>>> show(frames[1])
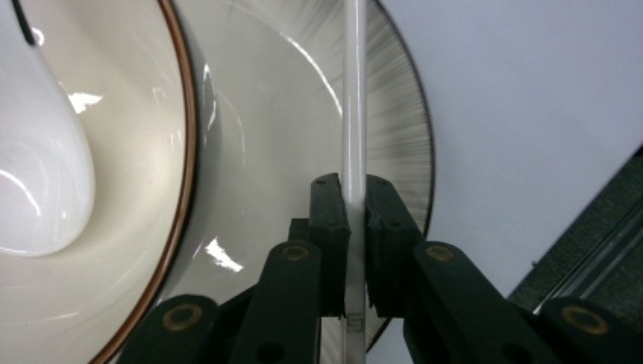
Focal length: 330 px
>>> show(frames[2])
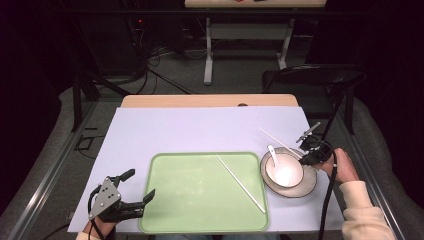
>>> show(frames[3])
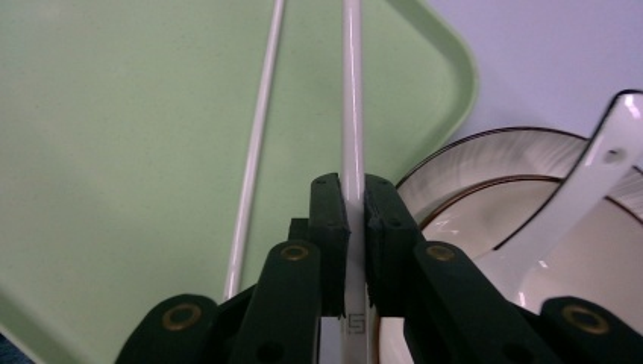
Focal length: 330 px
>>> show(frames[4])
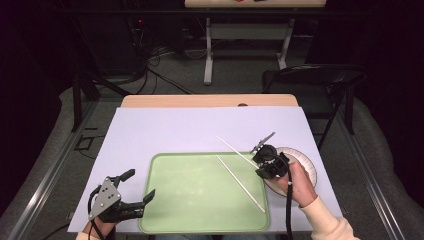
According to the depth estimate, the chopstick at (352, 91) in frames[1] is 8.8cm from the camera.
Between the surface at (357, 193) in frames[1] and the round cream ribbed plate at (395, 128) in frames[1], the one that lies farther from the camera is the round cream ribbed plate at (395, 128) in frames[1].
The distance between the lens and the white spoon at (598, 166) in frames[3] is 10.7cm.
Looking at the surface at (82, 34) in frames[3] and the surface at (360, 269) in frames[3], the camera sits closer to the surface at (360, 269) in frames[3].
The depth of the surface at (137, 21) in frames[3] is 17.7cm.
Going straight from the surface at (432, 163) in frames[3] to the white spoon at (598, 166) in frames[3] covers 6.2cm.
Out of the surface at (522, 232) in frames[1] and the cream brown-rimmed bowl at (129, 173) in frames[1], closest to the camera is the cream brown-rimmed bowl at (129, 173) in frames[1].
